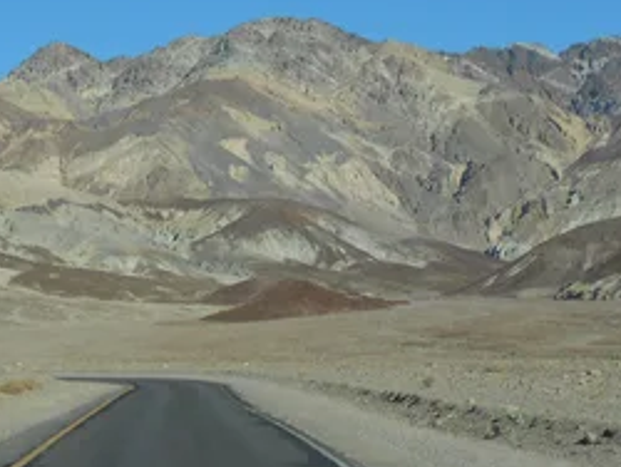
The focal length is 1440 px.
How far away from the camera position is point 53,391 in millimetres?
52609

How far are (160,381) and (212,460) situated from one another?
40376 millimetres

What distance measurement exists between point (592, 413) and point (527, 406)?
4444mm

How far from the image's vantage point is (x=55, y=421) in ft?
114

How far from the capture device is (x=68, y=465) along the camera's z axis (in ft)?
74.1

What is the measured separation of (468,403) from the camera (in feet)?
128

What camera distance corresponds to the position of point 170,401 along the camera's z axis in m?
44.0

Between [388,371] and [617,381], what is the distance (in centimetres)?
2035

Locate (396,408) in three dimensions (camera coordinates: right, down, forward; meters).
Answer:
(2.34, 4.87, 41.00)

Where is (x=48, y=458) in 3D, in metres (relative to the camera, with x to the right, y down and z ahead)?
(-4.37, 3.77, 23.97)

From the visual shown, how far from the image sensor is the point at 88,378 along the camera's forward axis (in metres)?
67.5

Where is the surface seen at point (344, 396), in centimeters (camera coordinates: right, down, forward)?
(108, 545, 4909)

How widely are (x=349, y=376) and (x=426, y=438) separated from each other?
35708 mm

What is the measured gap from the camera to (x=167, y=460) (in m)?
23.6

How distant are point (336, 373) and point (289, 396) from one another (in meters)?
19.9

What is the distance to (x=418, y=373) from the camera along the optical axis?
64.1 metres

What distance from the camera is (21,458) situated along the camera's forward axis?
23.9m
